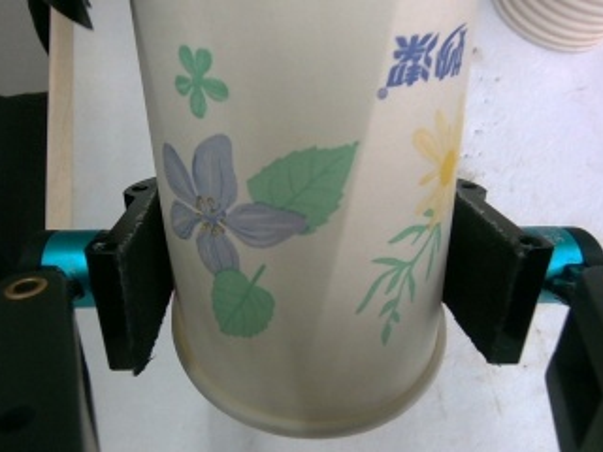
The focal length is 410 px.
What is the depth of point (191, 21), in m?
0.060
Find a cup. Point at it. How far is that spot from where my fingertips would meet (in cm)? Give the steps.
Where the fingertips would meet: pixel (299, 249), depth ≈ 11.2 cm
Cup: pixel (304, 89), depth ≈ 6.0 cm
Ahead = object depth - fingertip depth = 6.0 - 11.2 = -5.2 cm
Right of the fingertips ≈ -0.3 cm
Down from the fingertips ≈ -2.6 cm
Total distance = sqrt(ahead^2 + right^2 + down^2) = sqrt((-5.2)^2 + (-0.3)^2 + (-2.6)^2) = 5.8 cm
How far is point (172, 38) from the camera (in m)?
0.063
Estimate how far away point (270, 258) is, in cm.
7.3
